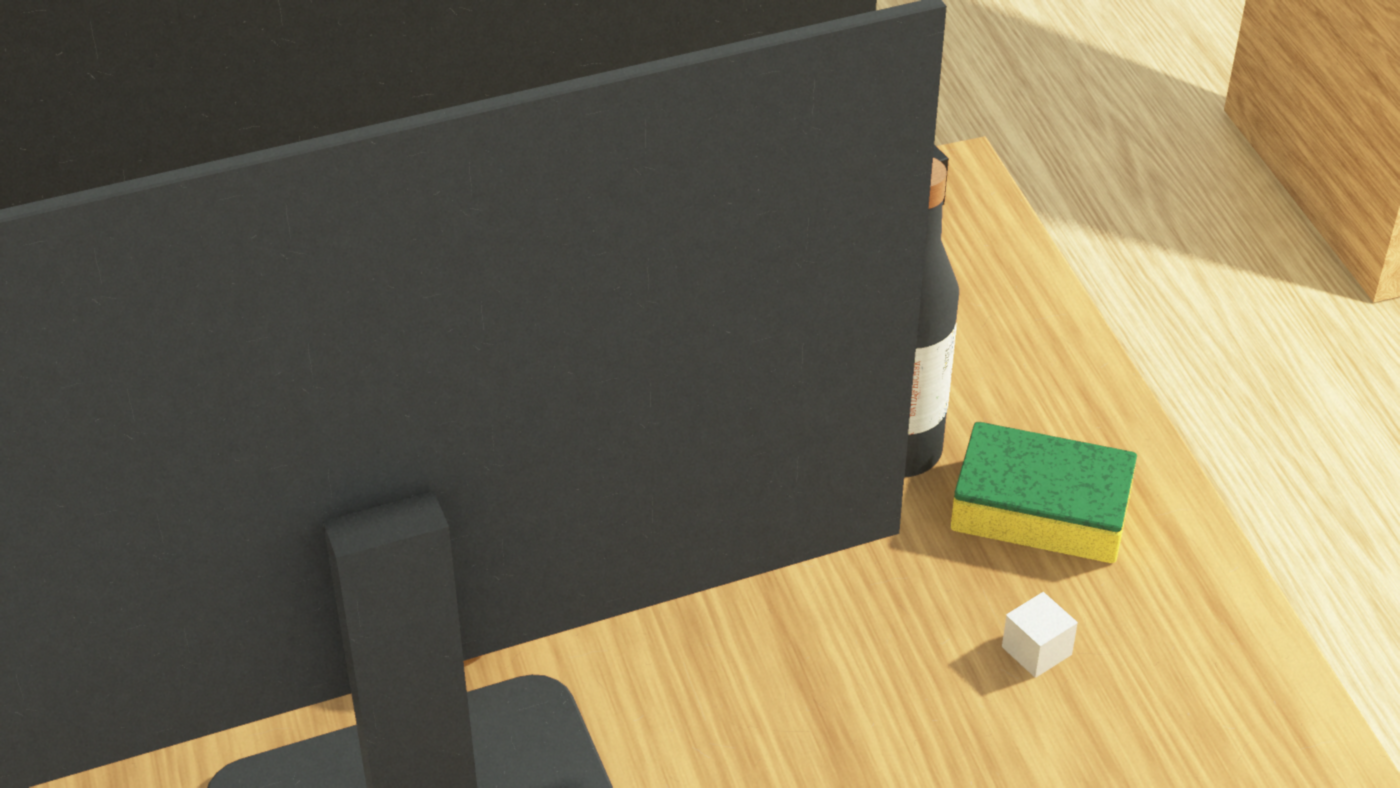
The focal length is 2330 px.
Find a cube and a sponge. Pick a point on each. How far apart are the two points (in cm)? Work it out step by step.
Cube: at (1039, 634), depth ≈ 138.7 cm
Sponge: at (1043, 491), depth ≈ 146.3 cm
Offset across the image ≈ 8.3 cm
Depth offset = 146.3 - 138.7 = 7.6 cm
Total distance = √(offset across the image² + depth offset²) = √(8.3² + 7.6²) = 11.3 cm
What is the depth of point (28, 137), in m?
1.821
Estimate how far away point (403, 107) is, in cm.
191.1
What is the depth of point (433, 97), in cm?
191.3
